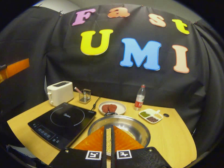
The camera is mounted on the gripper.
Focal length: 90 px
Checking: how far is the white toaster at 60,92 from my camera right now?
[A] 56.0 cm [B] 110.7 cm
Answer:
[A] 56.0 cm
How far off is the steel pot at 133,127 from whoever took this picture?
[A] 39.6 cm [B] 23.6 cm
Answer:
[A] 39.6 cm
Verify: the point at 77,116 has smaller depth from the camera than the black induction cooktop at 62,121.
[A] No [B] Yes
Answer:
[A] No
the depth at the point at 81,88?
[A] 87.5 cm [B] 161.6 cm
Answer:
[A] 87.5 cm
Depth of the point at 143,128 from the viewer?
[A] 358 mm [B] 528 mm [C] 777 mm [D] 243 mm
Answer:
[A] 358 mm
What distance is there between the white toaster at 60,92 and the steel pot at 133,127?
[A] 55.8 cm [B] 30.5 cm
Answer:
[A] 55.8 cm
